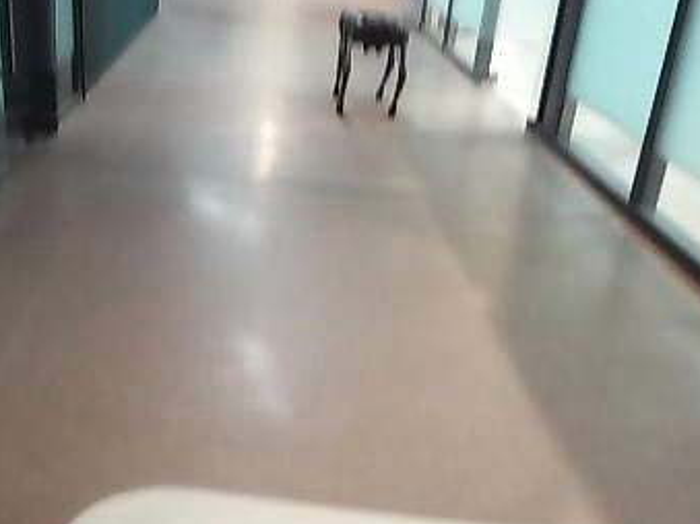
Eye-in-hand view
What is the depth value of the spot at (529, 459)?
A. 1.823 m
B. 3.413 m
A
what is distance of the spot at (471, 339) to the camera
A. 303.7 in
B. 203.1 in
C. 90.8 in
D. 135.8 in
C
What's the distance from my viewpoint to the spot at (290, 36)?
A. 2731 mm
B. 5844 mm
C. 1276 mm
B
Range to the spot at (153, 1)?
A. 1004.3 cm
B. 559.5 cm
B
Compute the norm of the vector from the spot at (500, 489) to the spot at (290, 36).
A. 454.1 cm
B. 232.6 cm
A
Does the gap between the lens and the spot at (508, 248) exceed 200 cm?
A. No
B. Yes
B
